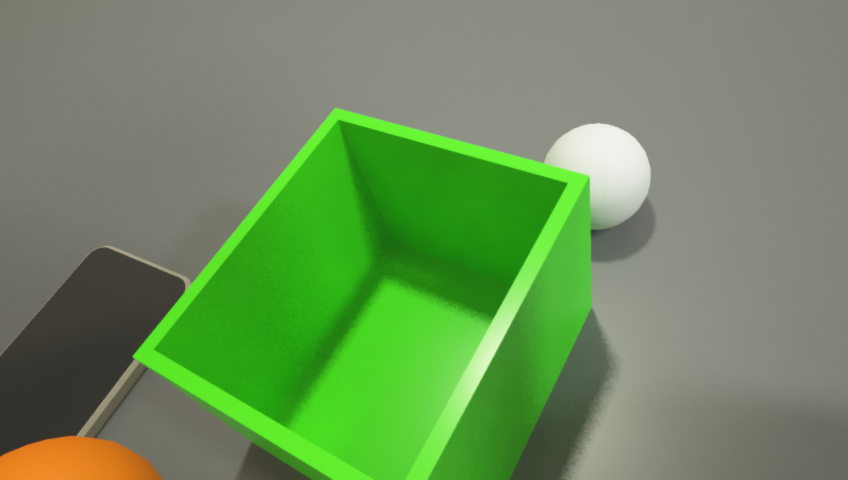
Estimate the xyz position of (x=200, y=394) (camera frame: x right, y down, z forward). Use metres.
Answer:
(-0.061, 0.042, 0.170)

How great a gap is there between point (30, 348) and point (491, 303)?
21.2 cm

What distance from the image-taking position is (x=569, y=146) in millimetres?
243

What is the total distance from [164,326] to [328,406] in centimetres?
8.0

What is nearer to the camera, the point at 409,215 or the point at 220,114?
the point at 409,215

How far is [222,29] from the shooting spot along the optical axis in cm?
42.4

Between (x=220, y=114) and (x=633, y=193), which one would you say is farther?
(x=220, y=114)

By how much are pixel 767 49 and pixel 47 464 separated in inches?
13.47

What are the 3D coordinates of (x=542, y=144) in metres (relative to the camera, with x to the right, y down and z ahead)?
(0.057, -0.046, 0.301)

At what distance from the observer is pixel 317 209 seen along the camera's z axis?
0.229 m

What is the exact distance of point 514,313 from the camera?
0.536ft

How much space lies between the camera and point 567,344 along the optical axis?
229 millimetres

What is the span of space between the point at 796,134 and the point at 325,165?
0.203 m

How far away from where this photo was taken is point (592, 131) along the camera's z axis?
0.242m

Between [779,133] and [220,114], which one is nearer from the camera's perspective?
[779,133]

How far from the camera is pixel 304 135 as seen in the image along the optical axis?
34.3 cm

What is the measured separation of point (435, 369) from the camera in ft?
0.796

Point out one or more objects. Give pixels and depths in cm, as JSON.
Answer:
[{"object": "ball", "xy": [606, 169], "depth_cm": 23.4}]
